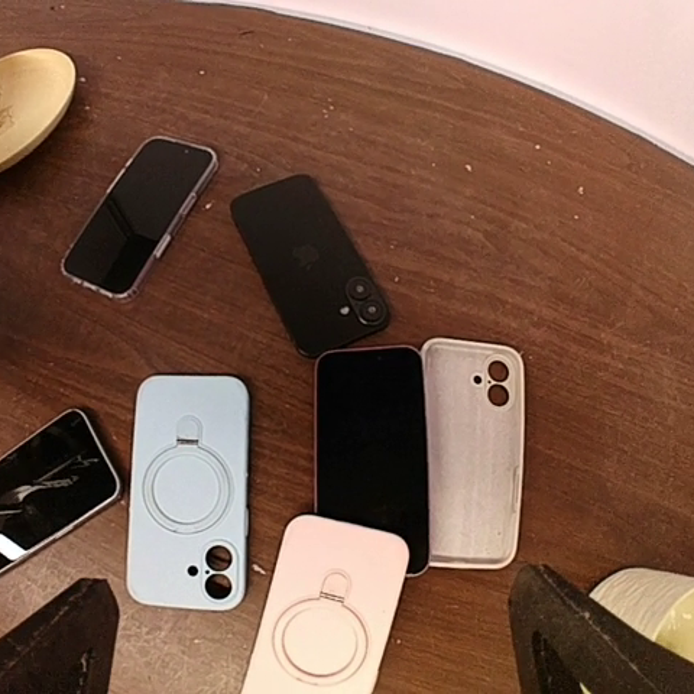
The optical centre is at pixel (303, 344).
If the camera's axes are x right, y up, z backward, what are the coordinates of the dark phone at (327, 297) relative to the camera, in inches?
[0.7, 1.3, -13.5]

